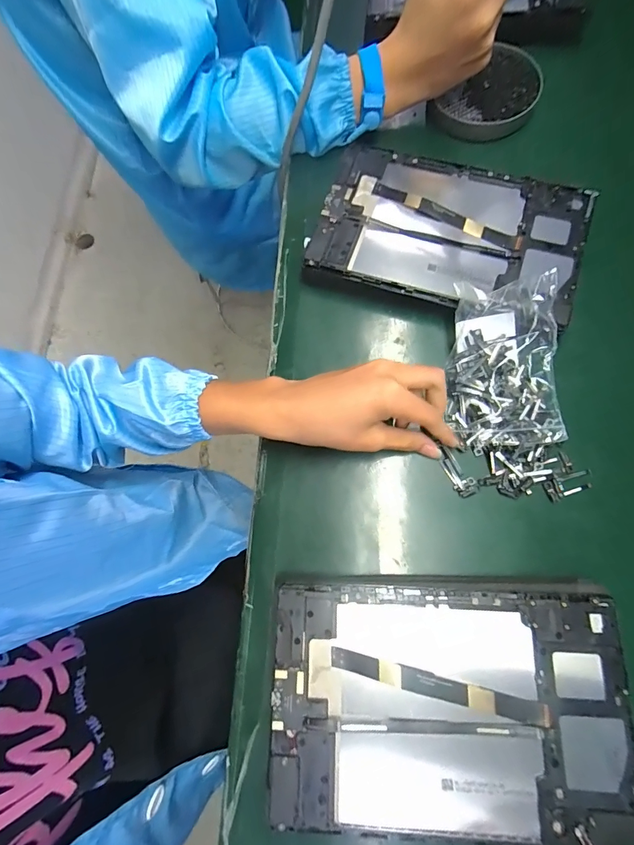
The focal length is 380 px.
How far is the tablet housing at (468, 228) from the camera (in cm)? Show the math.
Opposite edges: (321, 210), (580, 262)
True size: about 24.4 cm
Size in the image = sqrt((580 - 321)^2 + (262 - 210)^2) = 264 px
Depth = focal length * true size / size in the image = 380 * 24.4 / 264 = 35.1 cm
